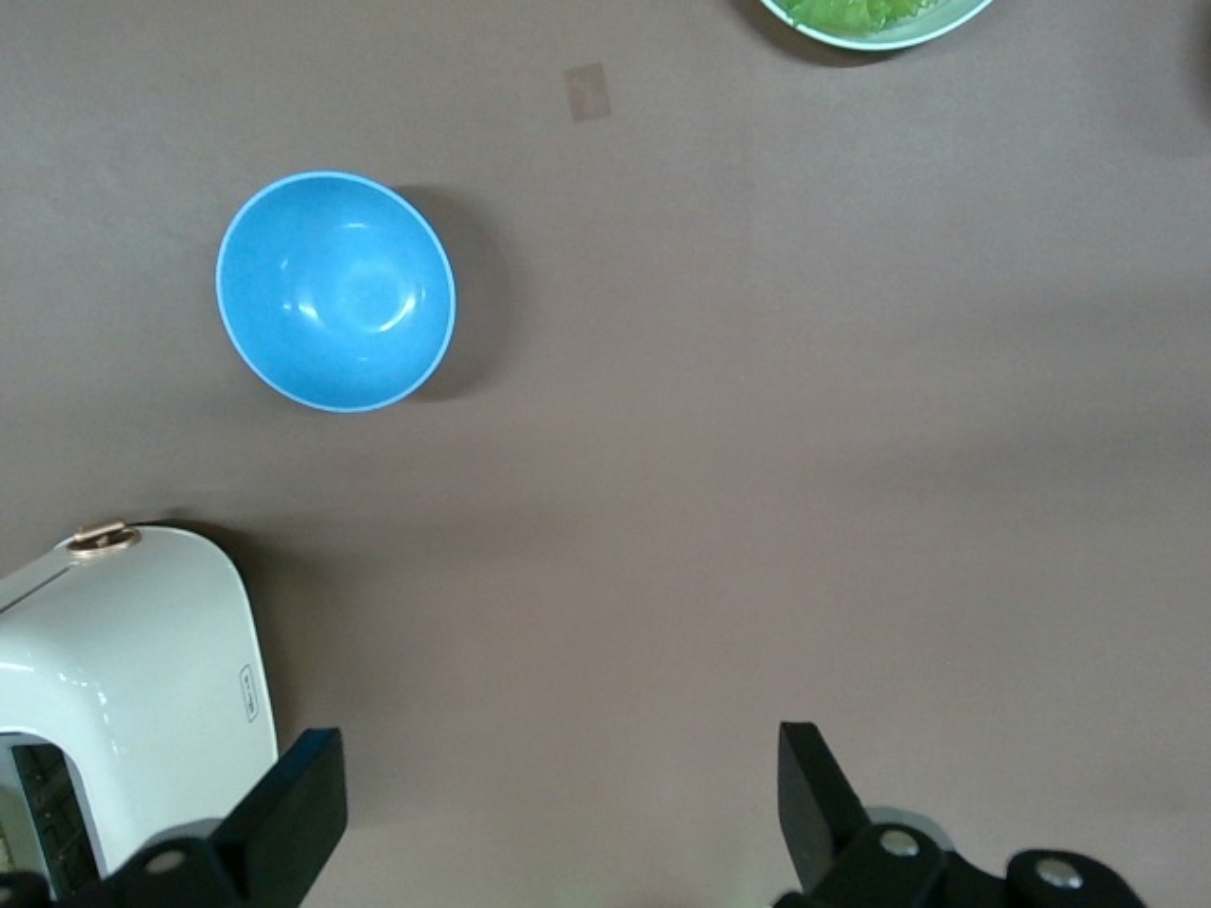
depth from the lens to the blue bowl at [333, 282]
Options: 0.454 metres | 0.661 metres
0.454 metres
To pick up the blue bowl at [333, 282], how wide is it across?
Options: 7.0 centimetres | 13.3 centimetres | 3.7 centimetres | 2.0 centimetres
13.3 centimetres
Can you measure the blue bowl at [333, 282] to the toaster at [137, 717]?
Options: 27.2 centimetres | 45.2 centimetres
27.2 centimetres
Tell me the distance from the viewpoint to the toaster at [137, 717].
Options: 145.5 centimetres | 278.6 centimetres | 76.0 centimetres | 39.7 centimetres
39.7 centimetres
